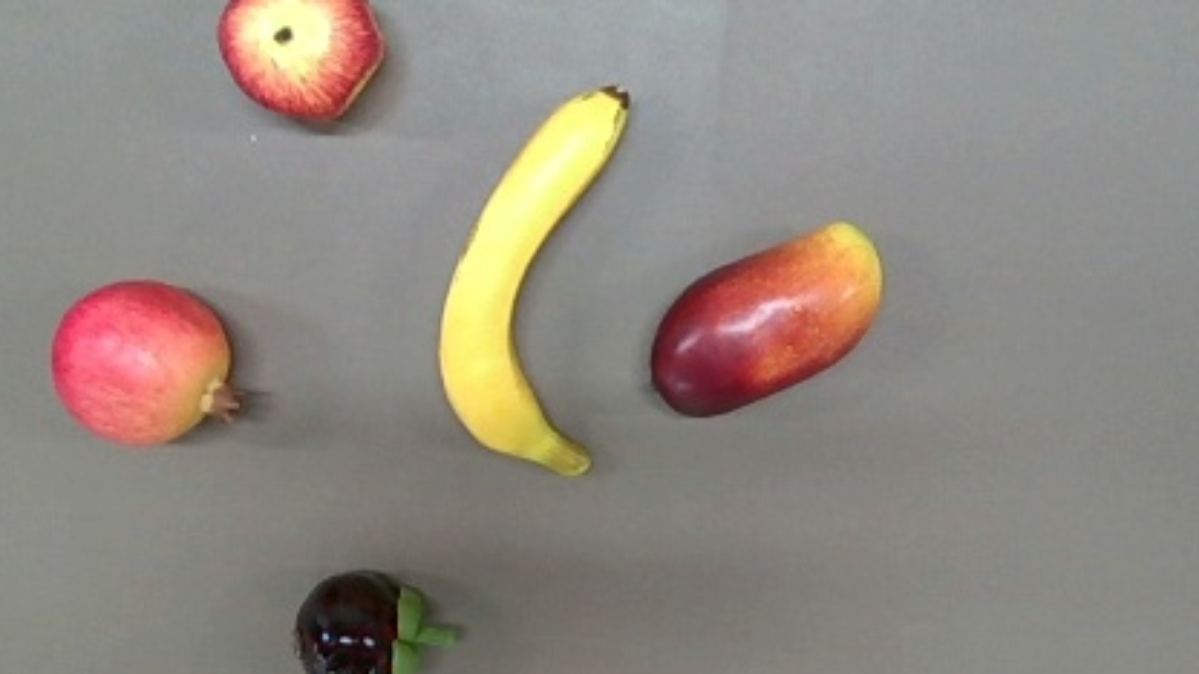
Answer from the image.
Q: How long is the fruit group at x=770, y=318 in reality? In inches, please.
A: 4.4 inches
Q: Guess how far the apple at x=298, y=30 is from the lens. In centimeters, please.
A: 47.6 centimeters
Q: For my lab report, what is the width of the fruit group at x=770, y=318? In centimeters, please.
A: 6.1 centimeters
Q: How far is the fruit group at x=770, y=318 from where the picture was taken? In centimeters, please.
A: 50.6 centimeters
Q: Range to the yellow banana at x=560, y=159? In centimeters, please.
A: 51.3 centimeters
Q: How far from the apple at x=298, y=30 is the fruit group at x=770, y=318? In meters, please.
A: 0.242 meters
